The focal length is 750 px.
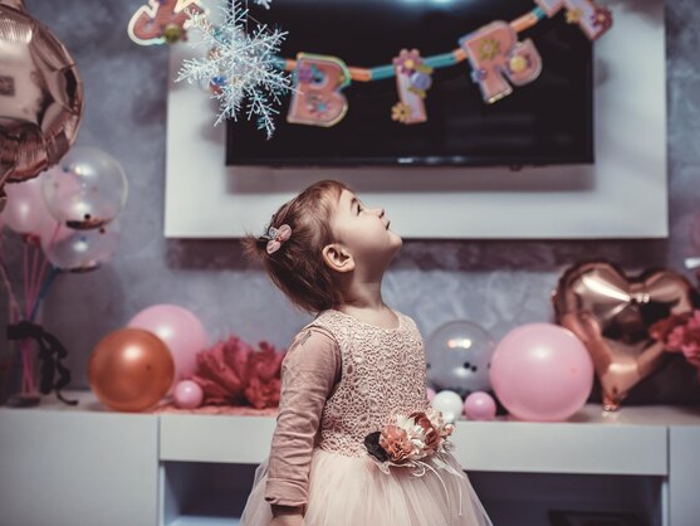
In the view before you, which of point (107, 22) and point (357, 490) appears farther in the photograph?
point (107, 22)

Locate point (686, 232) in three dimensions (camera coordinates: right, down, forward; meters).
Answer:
(1.10, -0.10, 2.45)

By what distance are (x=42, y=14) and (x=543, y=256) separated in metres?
1.97

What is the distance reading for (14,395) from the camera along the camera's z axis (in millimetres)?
2309

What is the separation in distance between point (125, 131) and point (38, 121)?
3.38 feet

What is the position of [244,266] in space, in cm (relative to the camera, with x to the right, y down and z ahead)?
(-36, 1, 259)

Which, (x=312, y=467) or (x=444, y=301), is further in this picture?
(x=444, y=301)

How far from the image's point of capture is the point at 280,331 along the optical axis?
2.57 metres

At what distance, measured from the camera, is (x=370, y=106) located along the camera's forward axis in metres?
2.35

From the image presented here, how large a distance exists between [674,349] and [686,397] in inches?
16.6

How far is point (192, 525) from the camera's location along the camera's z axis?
2.18 m

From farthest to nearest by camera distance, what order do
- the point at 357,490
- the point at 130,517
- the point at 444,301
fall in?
the point at 444,301, the point at 130,517, the point at 357,490

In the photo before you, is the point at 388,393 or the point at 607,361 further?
the point at 607,361

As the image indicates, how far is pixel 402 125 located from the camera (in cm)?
235

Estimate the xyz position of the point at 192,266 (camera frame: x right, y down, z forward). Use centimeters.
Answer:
(-55, 1, 262)

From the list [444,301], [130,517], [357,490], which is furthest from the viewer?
[444,301]

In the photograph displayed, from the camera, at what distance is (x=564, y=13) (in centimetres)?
230

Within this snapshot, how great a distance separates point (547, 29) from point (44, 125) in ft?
4.86

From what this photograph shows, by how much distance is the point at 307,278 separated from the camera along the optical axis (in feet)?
4.91

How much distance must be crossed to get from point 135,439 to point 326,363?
0.99 m

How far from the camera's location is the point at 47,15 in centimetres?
272

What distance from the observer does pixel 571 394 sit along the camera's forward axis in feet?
6.61

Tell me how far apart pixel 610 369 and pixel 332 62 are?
1.24 metres
